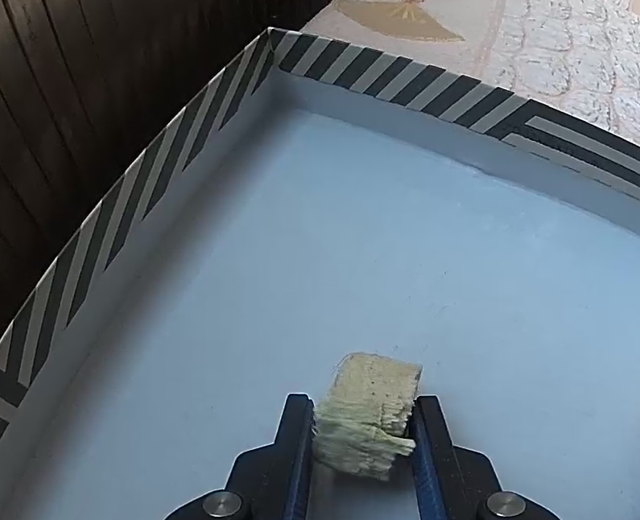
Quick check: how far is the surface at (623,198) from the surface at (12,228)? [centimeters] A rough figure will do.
29cm.
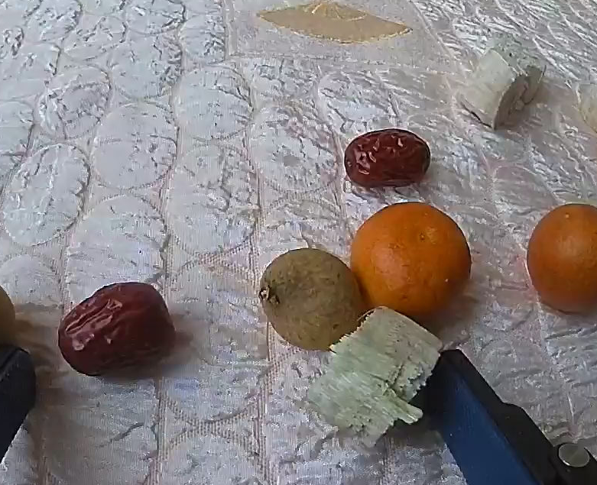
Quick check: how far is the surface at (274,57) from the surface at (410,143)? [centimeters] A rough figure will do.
8cm.
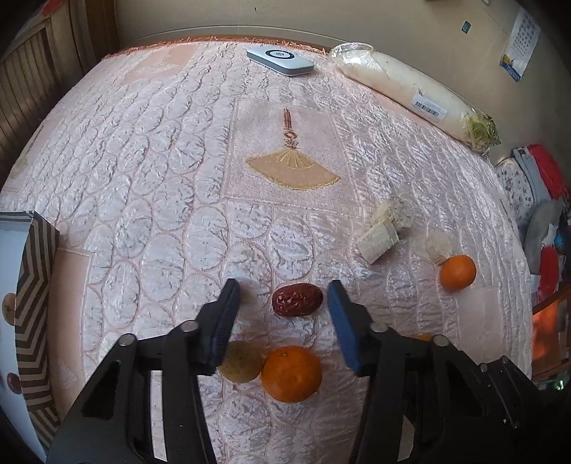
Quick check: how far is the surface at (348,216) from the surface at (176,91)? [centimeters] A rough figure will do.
23cm.
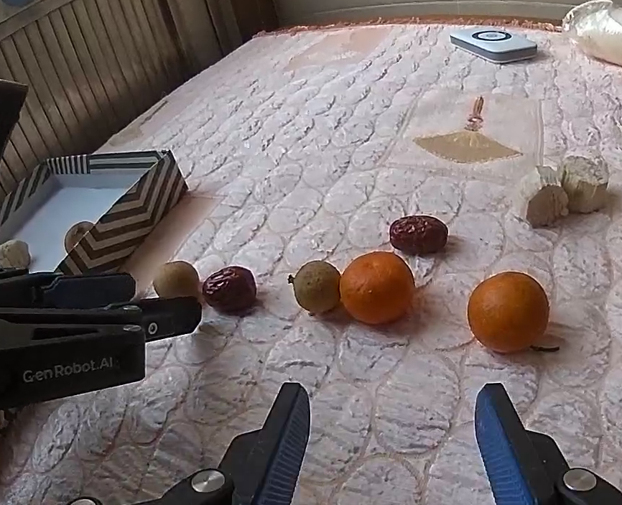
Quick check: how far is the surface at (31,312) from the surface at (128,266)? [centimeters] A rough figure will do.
14cm.
